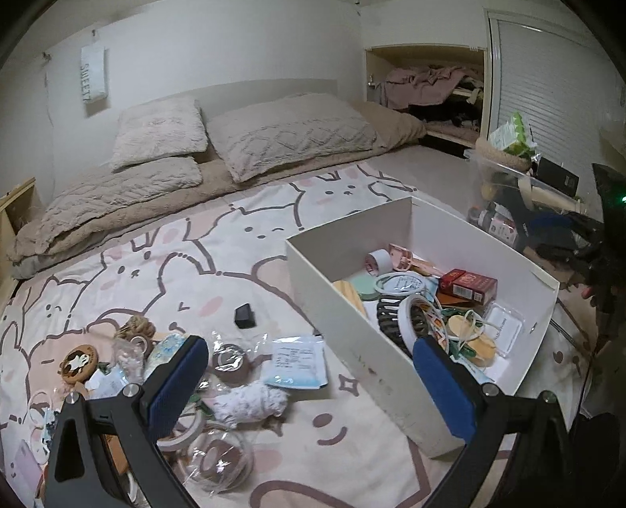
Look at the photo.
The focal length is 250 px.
Operator: Which one is more in the foreground, the small black block at <244, 315> or the white open box at <351, 313>? Answer in a sentence.
Robot: Comparing how far the small black block at <244, 315> and the white open box at <351, 313> are from the camera, the nearer is the white open box.
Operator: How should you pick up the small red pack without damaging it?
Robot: Grip its sides gently so it isn't crushed.
Operator: Could you estimate how far the red pack at <469, 285> is from the camera? Use millimetres. Answer in a sentence.
Robot: The distance between the lens and the red pack at <469, 285> is 313 mm.
Operator: I'd like the distance from the camera to pixel <361, 375>. Use millimetres. Answer in a sentence.
Robot: The estimated depth of pixel <361, 375> from the camera is 252 mm.
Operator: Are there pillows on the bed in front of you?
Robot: Yes, there are.
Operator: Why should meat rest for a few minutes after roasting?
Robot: Resting helps the meat hold on to its juices when it is cut.
Operator: How far does the blue-and-white packet at <297, 363> lie from the point of view of this shot? Use millimetres. Answer in a sentence.
Robot: Seen from the camera, the blue-and-white packet at <297, 363> lies at a depth of 268 mm.
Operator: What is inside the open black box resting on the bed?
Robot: The open box on the bed is white rather than black, and it holds a jumble of small items, including a red pack and some rings.
